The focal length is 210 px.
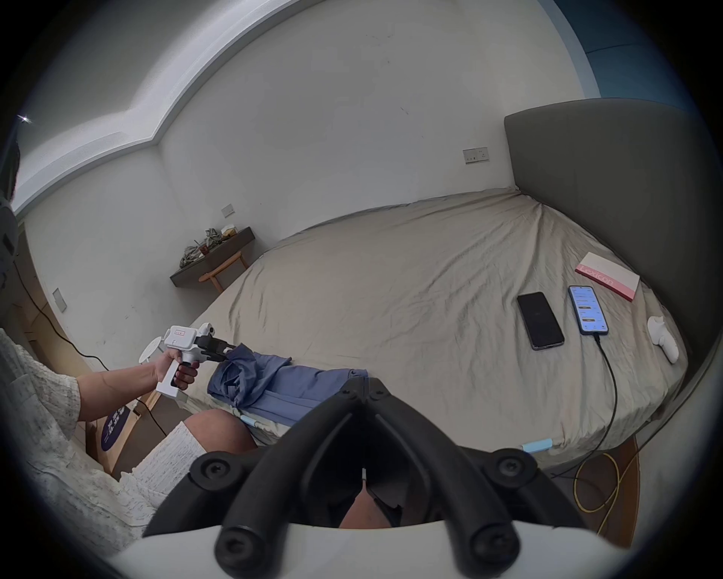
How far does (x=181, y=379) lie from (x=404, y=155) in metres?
1.603

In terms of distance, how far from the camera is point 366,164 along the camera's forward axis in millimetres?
1341

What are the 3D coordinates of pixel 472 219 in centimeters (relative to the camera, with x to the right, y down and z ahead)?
(51.3, -32.2, 86.6)

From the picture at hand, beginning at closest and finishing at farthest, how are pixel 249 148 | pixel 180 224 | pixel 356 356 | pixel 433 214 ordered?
pixel 356 356 → pixel 433 214 → pixel 249 148 → pixel 180 224

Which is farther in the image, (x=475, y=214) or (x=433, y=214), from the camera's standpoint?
(x=433, y=214)

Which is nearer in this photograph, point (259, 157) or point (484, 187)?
point (484, 187)

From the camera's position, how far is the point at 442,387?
34.0cm

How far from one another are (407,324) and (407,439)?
1.488 ft

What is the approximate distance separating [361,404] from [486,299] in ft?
1.630

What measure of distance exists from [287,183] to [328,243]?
784 millimetres

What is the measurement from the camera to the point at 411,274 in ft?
2.213

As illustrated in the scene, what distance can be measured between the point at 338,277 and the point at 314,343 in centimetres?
33.0

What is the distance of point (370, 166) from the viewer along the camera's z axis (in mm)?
1344

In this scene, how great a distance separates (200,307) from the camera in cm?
206.6

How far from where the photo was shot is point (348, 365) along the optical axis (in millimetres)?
456

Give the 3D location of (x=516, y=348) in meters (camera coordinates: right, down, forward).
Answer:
(0.301, 0.113, 0.337)

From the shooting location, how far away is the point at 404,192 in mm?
1400

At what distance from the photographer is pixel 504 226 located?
722 mm

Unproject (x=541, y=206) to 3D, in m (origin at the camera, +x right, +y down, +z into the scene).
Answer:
(0.915, -0.425, 0.780)

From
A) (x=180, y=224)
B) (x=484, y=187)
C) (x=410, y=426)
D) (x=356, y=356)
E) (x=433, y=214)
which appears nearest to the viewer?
(x=410, y=426)

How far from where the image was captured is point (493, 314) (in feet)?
1.394

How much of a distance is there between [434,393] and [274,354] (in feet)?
1.456

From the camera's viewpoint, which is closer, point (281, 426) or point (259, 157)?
point (281, 426)
